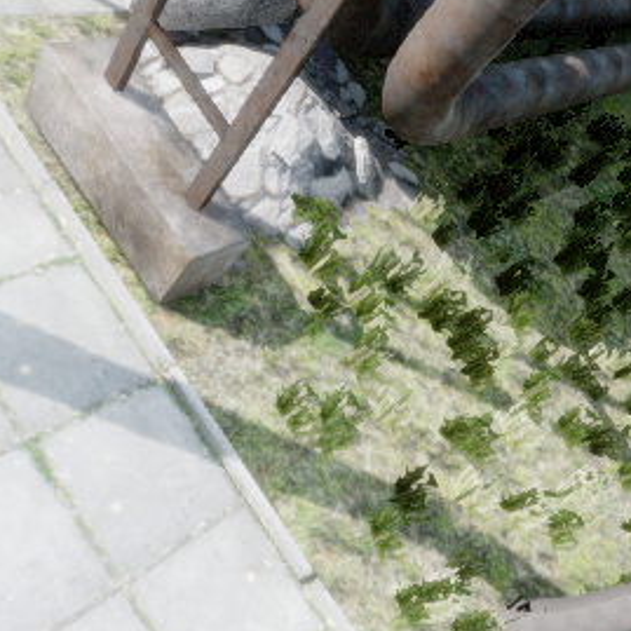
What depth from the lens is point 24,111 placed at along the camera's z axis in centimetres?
562

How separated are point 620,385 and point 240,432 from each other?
4952 mm

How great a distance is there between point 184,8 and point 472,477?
469 centimetres

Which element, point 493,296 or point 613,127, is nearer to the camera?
point 493,296

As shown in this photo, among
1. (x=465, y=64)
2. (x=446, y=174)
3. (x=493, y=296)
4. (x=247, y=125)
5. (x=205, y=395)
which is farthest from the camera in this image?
(x=446, y=174)

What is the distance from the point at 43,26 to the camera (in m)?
6.17

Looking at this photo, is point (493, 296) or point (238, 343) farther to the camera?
point (493, 296)

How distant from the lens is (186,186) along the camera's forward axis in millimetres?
5252

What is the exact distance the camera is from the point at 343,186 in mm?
7076

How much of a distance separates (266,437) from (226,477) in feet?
1.55

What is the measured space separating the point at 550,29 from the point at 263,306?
5.68 meters

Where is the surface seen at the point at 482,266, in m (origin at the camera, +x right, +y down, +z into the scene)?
(1.75, -0.47, 7.87)

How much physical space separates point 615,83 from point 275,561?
7.45 meters

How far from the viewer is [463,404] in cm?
660

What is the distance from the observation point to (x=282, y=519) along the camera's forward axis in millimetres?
4983

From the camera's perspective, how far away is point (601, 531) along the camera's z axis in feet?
22.2

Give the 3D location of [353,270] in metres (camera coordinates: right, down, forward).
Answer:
(0.35, -0.36, 6.70)

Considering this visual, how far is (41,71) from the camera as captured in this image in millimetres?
5357

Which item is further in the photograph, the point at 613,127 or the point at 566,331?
the point at 613,127

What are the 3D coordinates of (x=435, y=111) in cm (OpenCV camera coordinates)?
(93, -153, 595)

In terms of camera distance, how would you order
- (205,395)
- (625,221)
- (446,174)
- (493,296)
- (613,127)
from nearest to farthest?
1. (205,395)
2. (493,296)
3. (446,174)
4. (625,221)
5. (613,127)

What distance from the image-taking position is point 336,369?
5979mm

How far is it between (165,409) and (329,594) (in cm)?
162
